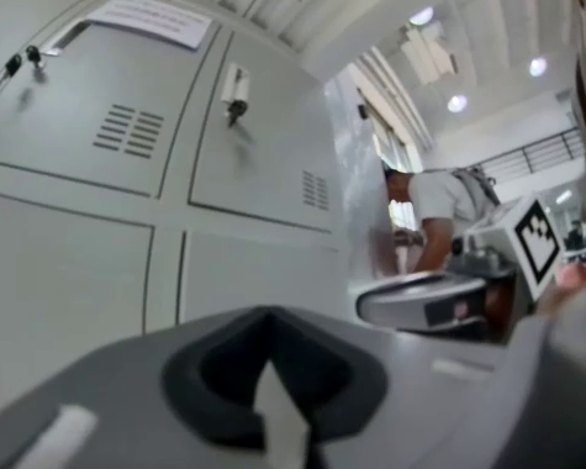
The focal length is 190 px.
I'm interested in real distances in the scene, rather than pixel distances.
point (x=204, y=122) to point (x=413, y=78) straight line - 487.8 centimetres
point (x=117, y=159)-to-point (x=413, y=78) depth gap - 269.5 centimetres
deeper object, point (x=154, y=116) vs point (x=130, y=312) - point (x=154, y=116)
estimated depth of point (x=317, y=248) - 29.4 centimetres
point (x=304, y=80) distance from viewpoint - 36.0 centimetres
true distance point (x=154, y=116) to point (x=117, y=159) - 6.8 centimetres
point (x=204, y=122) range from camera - 18.9 centimetres
